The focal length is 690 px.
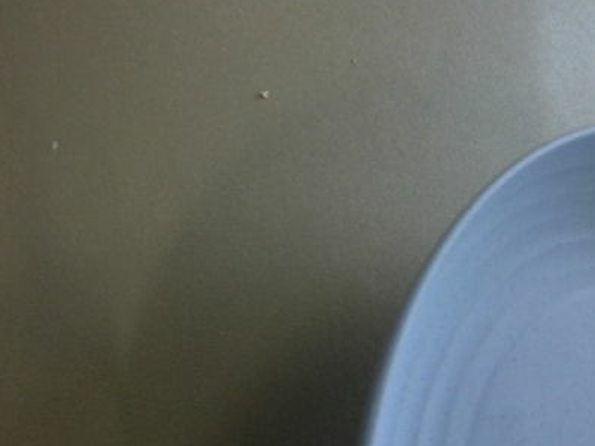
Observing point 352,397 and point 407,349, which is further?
point 352,397

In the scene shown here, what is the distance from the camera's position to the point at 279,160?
0.21 meters

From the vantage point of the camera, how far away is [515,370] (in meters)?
0.21

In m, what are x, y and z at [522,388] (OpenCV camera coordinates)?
(0.066, 0.048, 0.207)

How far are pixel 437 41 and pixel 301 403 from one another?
13.4 centimetres

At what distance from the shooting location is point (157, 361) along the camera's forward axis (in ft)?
0.62

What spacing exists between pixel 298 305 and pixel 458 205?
0.07m

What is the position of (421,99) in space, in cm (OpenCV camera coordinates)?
(4.3, -4.3, 23.9)

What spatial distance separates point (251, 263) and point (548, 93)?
14.2 centimetres

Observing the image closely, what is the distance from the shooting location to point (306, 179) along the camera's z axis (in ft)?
0.70

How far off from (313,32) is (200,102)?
48 mm

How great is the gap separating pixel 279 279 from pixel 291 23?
3.23 inches

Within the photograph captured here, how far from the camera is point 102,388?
0.593ft

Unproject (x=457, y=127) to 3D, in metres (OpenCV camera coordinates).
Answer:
(0.057, -0.034, 0.244)

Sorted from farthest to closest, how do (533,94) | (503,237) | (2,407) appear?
1. (533,94)
2. (503,237)
3. (2,407)

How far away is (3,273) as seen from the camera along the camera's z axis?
17.4 cm

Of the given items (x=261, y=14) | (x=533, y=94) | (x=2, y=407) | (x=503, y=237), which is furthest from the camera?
(x=533, y=94)

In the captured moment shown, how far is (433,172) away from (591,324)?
0.227ft

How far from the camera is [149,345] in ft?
0.61

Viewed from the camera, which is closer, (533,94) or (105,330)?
(105,330)

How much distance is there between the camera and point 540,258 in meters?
0.20

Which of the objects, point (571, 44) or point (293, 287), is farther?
point (571, 44)

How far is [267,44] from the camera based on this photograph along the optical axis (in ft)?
0.70
